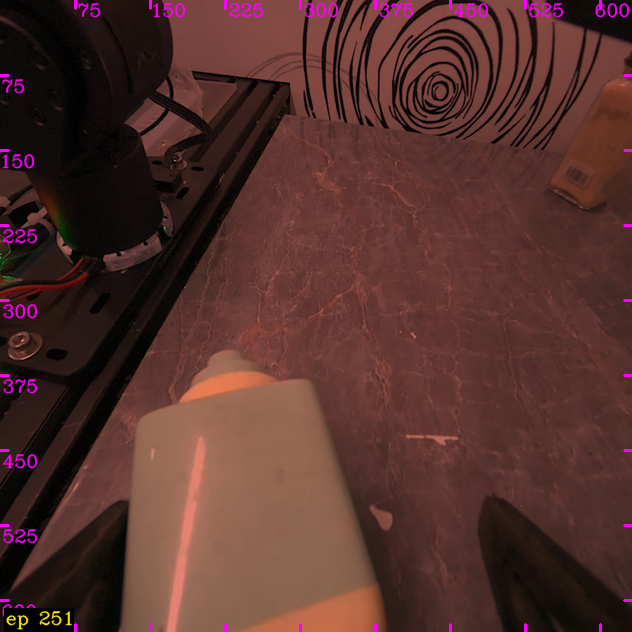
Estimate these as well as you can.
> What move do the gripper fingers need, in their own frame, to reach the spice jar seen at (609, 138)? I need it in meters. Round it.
Head 0.23 m to the right, 0.08 m up and 0.24 m forward.
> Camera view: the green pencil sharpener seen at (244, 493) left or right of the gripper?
Pretty sure it's left.
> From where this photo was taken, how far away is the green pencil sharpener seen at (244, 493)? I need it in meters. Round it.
Looks like 0.08 m.
